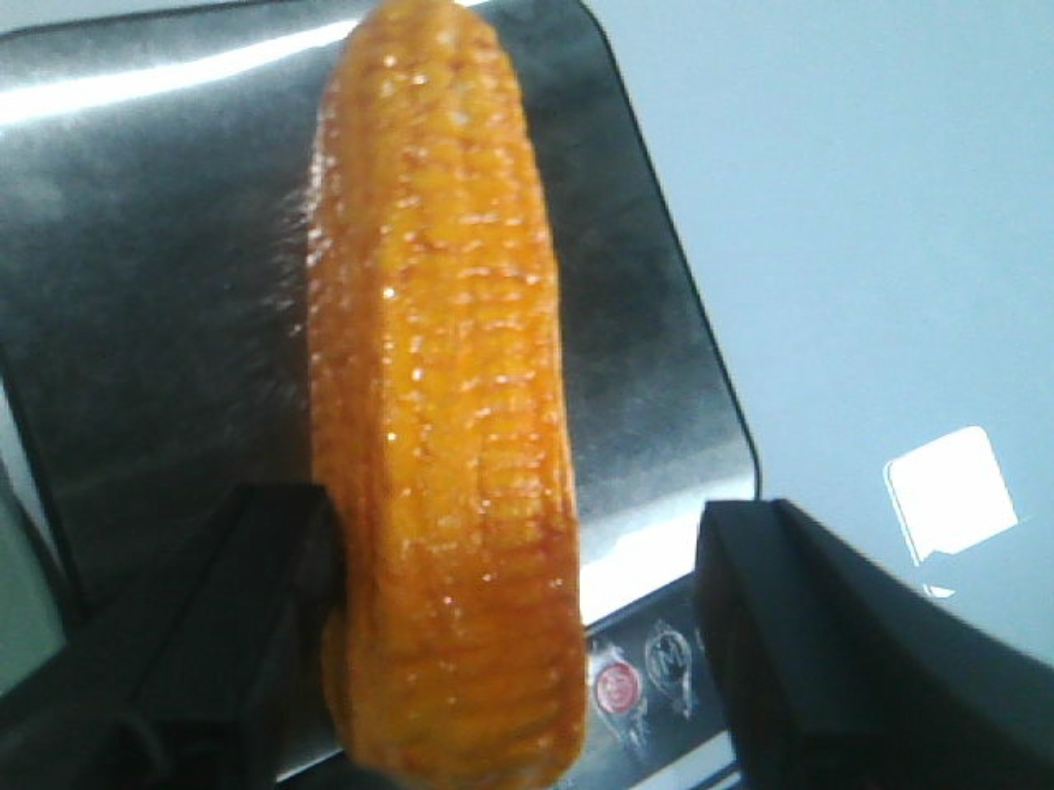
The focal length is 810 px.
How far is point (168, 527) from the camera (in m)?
0.14
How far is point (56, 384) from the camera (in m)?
0.14
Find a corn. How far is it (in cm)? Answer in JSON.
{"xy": [455, 645], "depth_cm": 11.2}
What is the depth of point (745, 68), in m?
0.26
